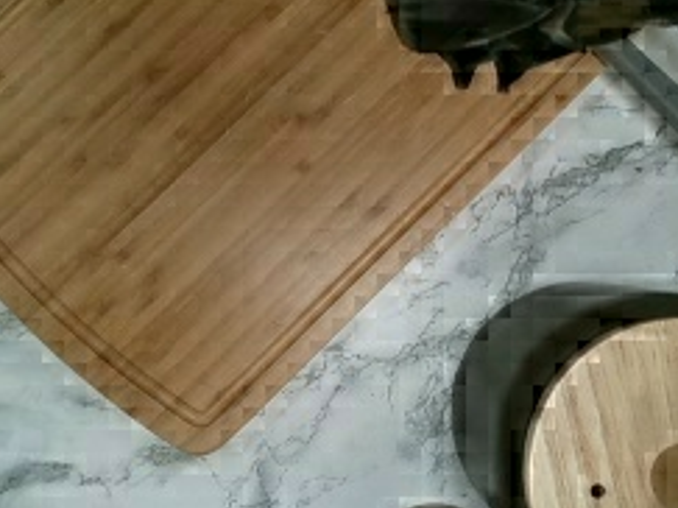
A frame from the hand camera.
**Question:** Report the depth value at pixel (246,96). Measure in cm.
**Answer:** Approximately 52.4 cm

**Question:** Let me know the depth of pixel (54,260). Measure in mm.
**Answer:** Approximately 521 mm

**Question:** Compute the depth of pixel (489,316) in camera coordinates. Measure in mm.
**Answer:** Approximately 548 mm

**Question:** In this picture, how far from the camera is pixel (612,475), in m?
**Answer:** Approximately 0.390 m

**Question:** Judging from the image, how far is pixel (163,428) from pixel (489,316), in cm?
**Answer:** Approximately 21.4 cm

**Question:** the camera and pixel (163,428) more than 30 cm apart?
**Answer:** Yes

